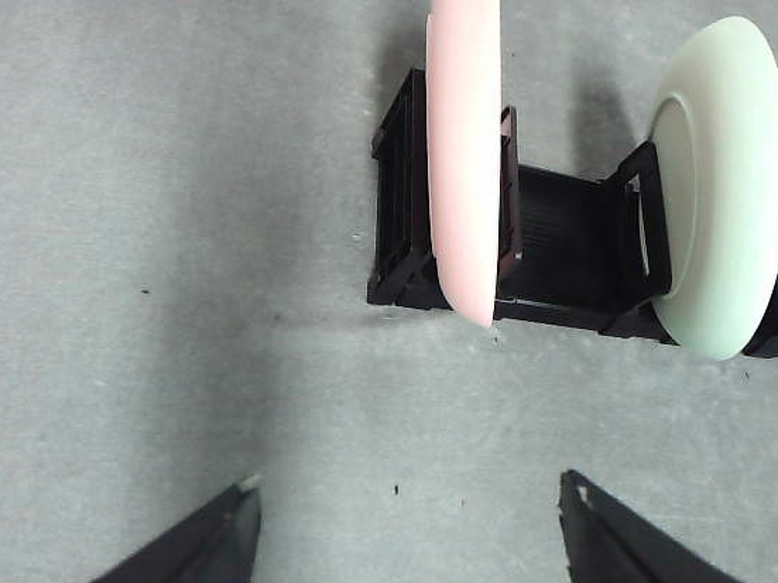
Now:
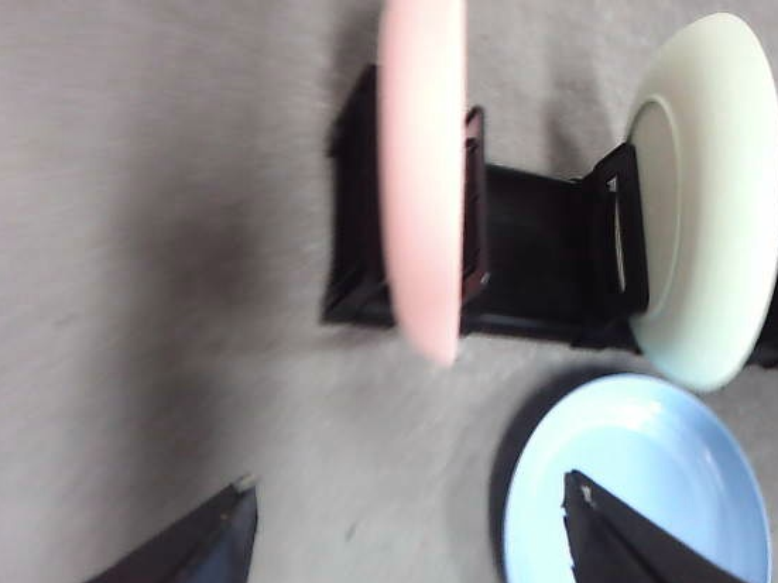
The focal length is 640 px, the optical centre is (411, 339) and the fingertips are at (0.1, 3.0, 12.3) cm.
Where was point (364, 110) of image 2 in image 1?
[408, 111]
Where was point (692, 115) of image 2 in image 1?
[707, 107]
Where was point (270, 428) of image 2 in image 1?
[322, 394]
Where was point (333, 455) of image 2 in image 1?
[380, 421]
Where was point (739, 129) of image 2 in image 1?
[749, 114]
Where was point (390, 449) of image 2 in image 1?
[432, 419]
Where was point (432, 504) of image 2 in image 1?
[472, 470]
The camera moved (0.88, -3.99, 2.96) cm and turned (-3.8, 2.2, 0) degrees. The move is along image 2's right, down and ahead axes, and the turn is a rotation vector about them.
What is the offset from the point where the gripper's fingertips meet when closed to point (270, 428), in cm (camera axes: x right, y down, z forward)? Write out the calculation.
Match in image 1: (322, 394)
Lens distortion: small
With the camera's turn undone = (322, 394) rotated by (3.8, -2.2, 0) degrees = (297, 352)
Disparity in y = 352 - 428 = -76 px
Pixels from centre = 352 - 339 = 13 px
Depth = (focal length * move down - pixels from centre * move ahead) / disparity = (640 * (-3.99) - 13 * 2.96) / (-76) = (-2553.6 - 38.48) / (-76) = -2592.08 / (-76) = 34.1 cm
Right of the camera = (x - centre x) * depth / focal length = (270 - 411) * 34.1 / 640 = -7.5 cm
Down from the camera = (y - centre y) * depth / focal length = (428 - 339) * 34.1 / 640 = 4.7 cm
Offset = (right, down, depth) - fingertips = (-7.5, 4.7, 34.1) - (0.1, 3.0, 12.3) = (-7.6, 1.7, 21.8) cm
Between the fingers? no
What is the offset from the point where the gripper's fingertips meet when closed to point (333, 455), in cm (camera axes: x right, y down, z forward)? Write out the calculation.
Match in image 1: (380, 421)
Lens distortion: small
With the camera's turn undone = (380, 421) rotated by (3.8, -2.2, 0) degrees = (356, 378)
Disparity in y = 378 - 455 = -77 px
Pixels from centre = 378 - 339 = 39 px
Depth = (focal length * move down - pixels from centre * move ahead) / disparity = (640 * (-3.99) - 39 * 2.96) / (-77) = (-2553.6 - 115.44) / (-77) = -2669.04 / (-77) = 34.7 cm
Right of the camera = (x - centre x) * depth / focal length = (333 - 411) * 34.7 / 640 = -4.2 cm
Down from the camera = (y - centre y) * depth / focal length = (455 - 339) * 34.7 / 640 = 6.3 cm
Offset = (right, down, depth) - fingertips = (-4.2, 6.3, 34.7) - (0.1, 3.0, 12.3) = (-4.3, 3.3, 22.4) cm
Between the fingers? no
